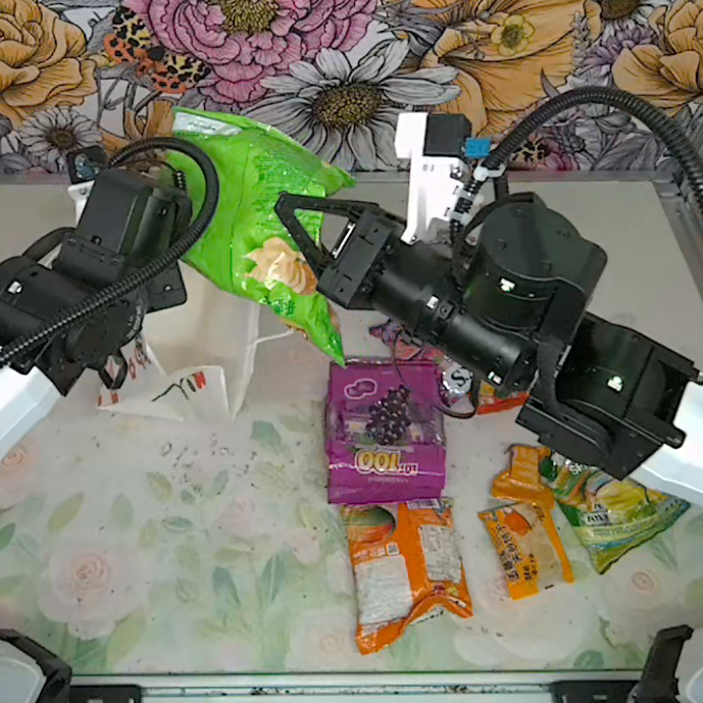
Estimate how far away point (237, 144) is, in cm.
60.9
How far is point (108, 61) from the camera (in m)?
1.100
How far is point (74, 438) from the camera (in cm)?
94.0
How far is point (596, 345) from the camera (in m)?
0.482
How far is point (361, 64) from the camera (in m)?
1.109
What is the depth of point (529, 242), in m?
0.431
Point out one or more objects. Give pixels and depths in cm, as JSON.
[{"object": "orange white snack packet", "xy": [408, 564], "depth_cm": 81.2}, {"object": "small orange snack packet", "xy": [524, 535], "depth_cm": 86.4}]
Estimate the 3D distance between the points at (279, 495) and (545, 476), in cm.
31.2
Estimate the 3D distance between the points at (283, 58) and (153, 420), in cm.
52.7
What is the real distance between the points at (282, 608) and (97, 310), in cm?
50.8
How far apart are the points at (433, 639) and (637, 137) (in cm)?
82.7
